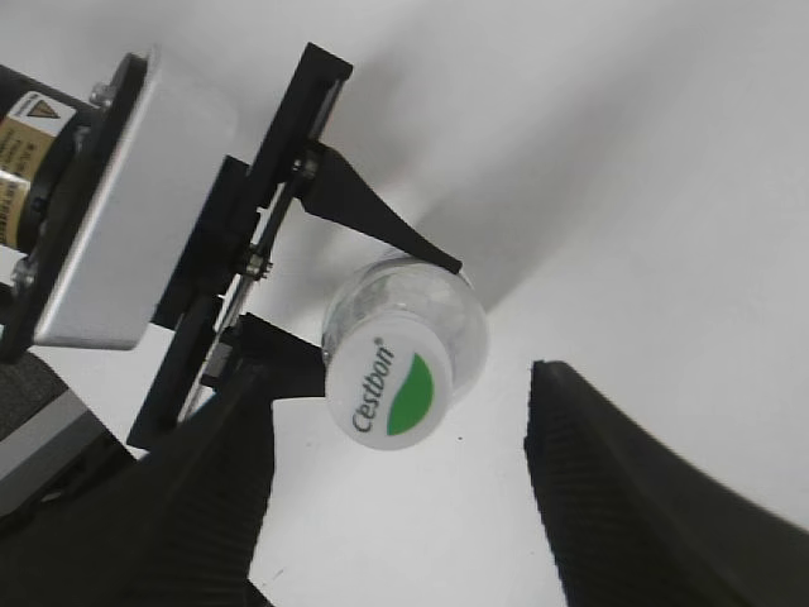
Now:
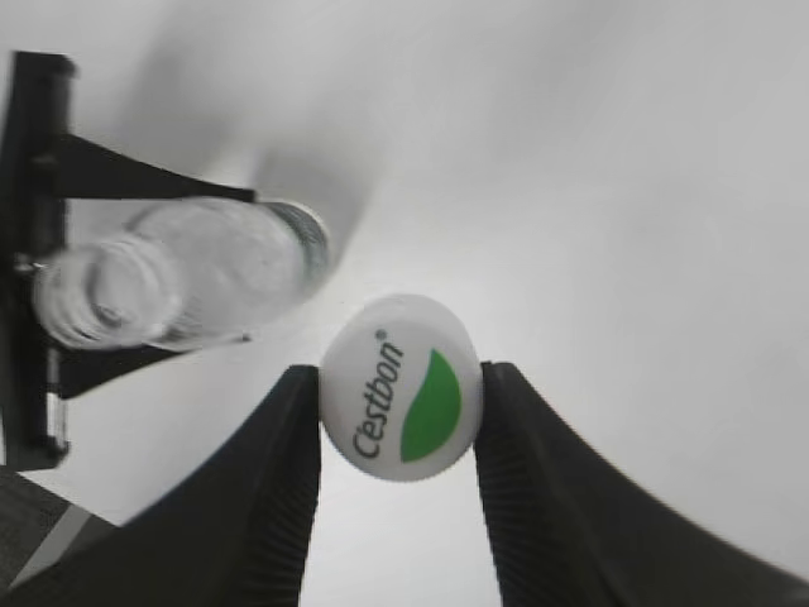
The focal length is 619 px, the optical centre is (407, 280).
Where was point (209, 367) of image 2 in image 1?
hidden
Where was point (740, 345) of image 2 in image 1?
out of view
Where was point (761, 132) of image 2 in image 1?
out of view
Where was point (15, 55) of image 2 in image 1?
[307, 46]
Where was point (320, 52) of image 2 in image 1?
[536, 131]
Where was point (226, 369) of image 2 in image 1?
hidden
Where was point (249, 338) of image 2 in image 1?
hidden
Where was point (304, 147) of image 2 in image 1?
[483, 211]
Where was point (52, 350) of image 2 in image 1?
[222, 339]
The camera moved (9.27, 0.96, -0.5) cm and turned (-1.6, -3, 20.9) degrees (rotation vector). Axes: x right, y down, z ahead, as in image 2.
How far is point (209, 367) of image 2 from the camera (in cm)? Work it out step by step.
Same point in image 1: hidden, so can't triangulate
Estimated depth ≈ 34.4 cm
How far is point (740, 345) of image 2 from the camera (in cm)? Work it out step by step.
Same point in image 1: out of view, so can't triangulate
Estimated depth ≈ 30.8 cm
